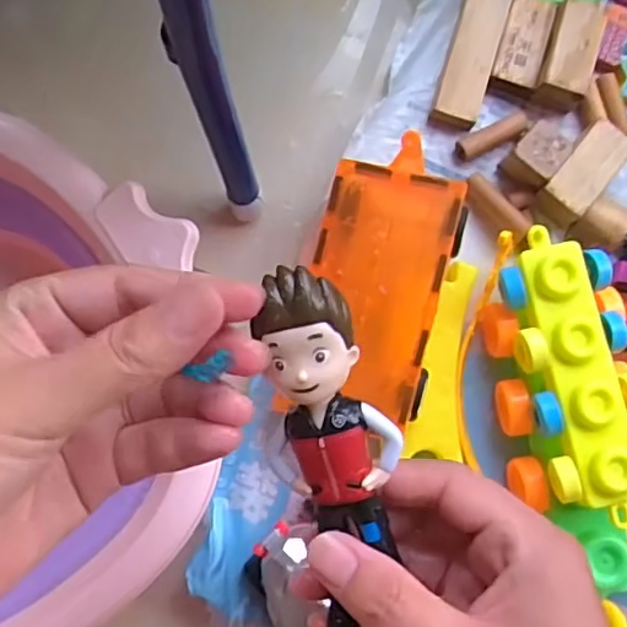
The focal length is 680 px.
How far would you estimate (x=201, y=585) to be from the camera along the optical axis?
382 millimetres

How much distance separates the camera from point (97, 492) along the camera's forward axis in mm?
214

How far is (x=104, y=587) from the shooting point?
0.327 meters

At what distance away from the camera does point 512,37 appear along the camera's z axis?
0.436 metres

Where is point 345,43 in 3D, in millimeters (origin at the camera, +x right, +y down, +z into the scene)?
(21, -175, 445)

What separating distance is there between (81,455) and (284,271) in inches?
3.32

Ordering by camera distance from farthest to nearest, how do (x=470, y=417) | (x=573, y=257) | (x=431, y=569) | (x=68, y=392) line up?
(x=470, y=417) → (x=573, y=257) → (x=431, y=569) → (x=68, y=392)

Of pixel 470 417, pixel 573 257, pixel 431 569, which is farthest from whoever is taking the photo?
pixel 470 417

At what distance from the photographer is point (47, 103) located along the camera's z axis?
1.457 ft

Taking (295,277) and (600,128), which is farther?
(600,128)

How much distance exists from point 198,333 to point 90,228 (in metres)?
0.180

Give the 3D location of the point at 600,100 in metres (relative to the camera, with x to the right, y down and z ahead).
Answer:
(0.186, -0.139, 0.441)

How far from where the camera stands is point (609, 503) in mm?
370

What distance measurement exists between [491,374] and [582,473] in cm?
8.3

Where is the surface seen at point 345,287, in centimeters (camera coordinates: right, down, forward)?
(1.8, -1.5, 39.2)

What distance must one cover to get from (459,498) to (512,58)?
1.058 feet

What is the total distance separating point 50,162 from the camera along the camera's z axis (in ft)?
1.111

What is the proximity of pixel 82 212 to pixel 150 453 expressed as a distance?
0.171 meters

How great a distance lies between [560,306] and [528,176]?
0.288 feet

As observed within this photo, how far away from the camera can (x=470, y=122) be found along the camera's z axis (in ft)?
1.416

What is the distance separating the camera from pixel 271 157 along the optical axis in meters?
0.444

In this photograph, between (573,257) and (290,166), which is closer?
(573,257)

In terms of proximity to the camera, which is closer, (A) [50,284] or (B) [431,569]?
(A) [50,284]
